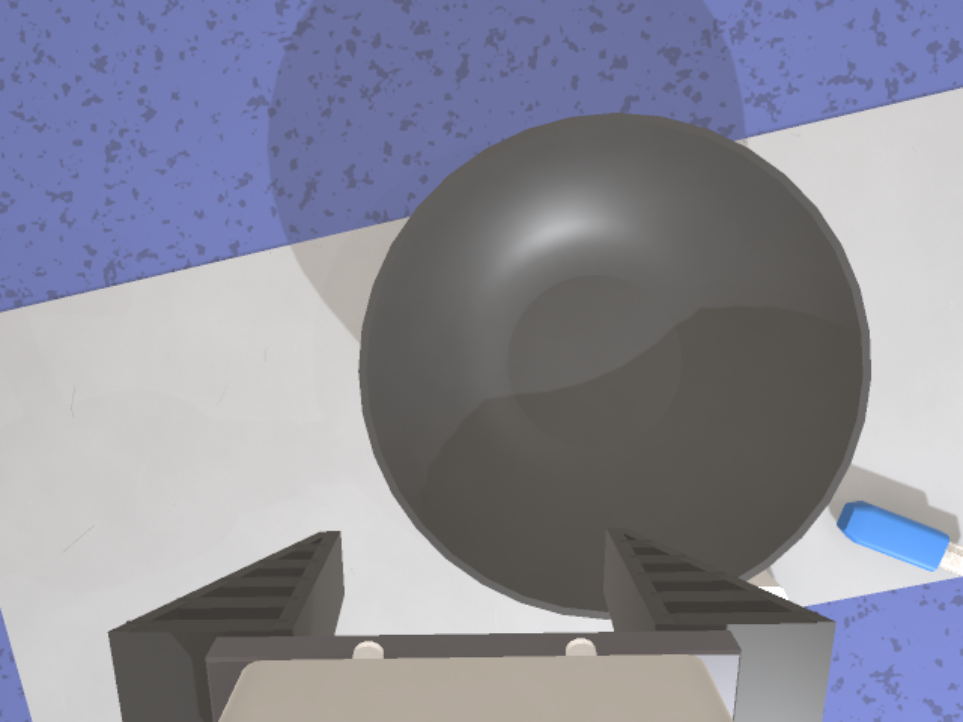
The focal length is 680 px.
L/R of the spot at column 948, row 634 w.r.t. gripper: right
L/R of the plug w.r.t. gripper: right
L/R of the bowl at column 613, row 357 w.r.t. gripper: right
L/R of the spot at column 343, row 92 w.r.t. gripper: left
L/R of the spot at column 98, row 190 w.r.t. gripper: left
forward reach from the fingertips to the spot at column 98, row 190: 18.1cm
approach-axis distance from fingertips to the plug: 12.0cm
